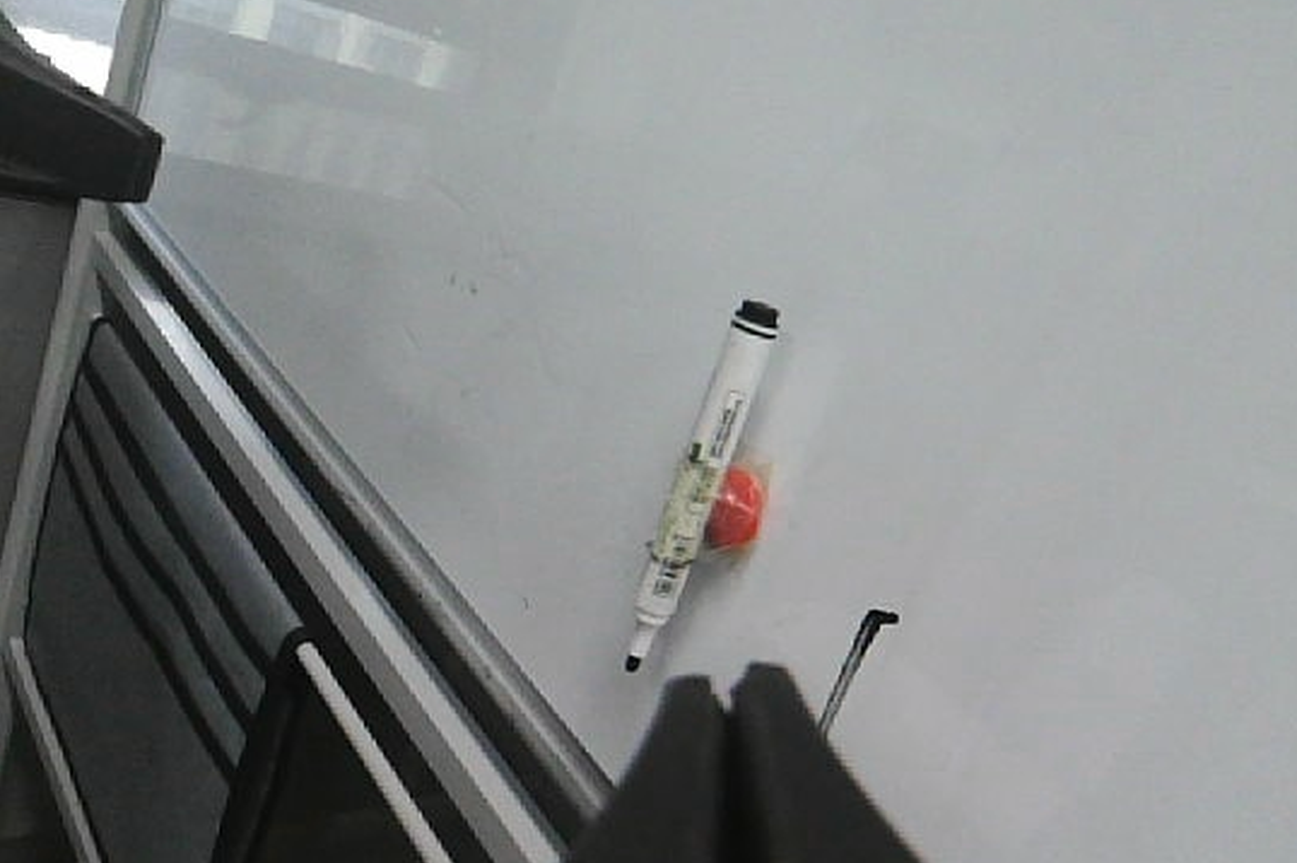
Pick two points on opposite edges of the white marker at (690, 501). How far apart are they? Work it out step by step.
True size ≈ 14.1 cm
Edges: (629, 671), (763, 304)
Apparent size = √((763 − 629)² + (671 − 304)²) = 391 px
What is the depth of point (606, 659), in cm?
45.1
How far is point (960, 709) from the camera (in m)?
0.34
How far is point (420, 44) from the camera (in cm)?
56.5
